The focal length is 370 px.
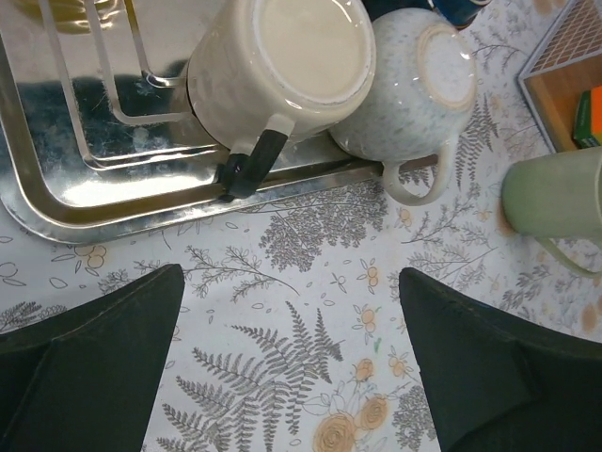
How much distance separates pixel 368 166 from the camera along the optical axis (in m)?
0.290

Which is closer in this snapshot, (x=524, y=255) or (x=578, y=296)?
(x=524, y=255)

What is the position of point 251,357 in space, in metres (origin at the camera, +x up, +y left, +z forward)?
(-0.089, 0.029, 0.257)

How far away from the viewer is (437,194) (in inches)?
10.30

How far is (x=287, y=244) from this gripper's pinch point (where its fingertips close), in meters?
0.122

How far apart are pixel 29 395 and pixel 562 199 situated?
1.325 ft

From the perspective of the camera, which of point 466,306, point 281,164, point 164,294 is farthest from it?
point 281,164

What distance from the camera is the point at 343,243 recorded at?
0.294 metres

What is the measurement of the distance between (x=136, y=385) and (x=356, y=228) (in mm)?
220

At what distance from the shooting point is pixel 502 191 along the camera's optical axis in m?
0.389

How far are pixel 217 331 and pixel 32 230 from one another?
12.2 centimetres

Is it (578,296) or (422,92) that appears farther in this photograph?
(578,296)

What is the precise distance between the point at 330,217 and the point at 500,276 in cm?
22.6

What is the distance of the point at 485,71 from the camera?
0.380 metres

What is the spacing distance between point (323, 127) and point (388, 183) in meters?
0.117

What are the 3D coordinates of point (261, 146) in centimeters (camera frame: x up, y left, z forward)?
(4.2, 1.6, 18.7)

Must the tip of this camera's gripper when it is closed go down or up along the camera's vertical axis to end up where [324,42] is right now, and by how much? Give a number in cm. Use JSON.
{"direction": "up", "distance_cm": 11.1}

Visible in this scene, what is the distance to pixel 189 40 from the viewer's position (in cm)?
23.7

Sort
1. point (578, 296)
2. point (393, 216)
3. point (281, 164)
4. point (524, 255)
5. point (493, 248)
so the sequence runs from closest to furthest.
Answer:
point (281, 164)
point (393, 216)
point (493, 248)
point (524, 255)
point (578, 296)

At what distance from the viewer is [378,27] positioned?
22.3cm

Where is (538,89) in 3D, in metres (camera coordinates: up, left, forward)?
(0.154, -0.270, 0.402)

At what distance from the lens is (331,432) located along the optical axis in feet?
0.947

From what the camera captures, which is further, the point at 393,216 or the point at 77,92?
the point at 393,216

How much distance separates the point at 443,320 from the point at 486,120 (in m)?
0.347

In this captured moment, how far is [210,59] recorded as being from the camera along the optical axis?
0.189 m

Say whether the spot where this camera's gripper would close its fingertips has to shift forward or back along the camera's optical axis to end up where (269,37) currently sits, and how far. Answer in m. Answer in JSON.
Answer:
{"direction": "forward", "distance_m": 0.020}

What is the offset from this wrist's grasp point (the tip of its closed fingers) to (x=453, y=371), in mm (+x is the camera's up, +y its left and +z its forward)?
(-20, -45, -50)
